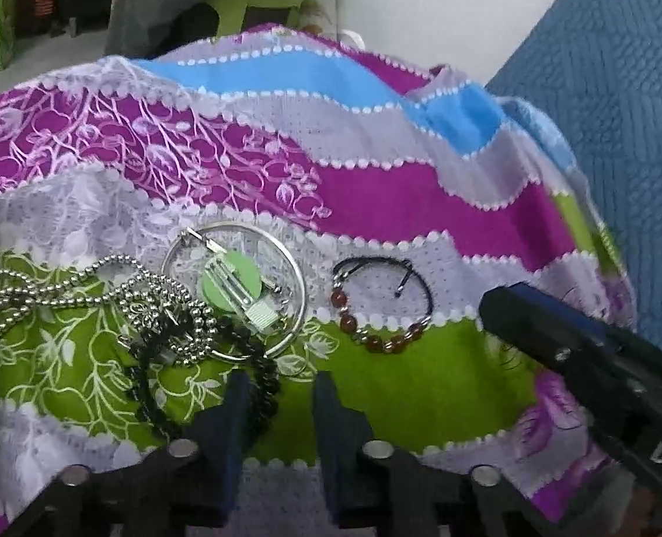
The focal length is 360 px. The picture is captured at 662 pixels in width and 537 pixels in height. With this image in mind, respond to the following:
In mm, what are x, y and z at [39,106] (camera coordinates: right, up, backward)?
(-148, 90, -129)

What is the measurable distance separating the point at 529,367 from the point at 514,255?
0.091 m

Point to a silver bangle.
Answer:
(303,297)

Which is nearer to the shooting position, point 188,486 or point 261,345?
point 188,486

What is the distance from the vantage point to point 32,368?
8.5 centimetres

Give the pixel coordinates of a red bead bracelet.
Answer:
(380,341)

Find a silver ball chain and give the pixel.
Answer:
(53, 297)

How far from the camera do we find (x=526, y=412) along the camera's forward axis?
16.7 centimetres

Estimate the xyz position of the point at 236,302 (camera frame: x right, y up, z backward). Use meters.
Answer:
(-0.037, -0.013, -0.138)

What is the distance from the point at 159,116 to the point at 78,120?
0.046 m

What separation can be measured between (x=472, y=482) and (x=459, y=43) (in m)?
0.534

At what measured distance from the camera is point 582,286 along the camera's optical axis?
0.215m

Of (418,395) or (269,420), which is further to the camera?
(418,395)

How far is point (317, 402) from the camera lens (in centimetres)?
10.2

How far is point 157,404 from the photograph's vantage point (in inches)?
4.19

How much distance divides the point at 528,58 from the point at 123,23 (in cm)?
67.8

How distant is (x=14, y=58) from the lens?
0.749 m

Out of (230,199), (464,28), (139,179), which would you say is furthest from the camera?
(464,28)

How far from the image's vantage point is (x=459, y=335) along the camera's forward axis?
0.171 meters

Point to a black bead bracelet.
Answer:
[146,399]

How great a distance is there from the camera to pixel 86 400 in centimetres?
9.2
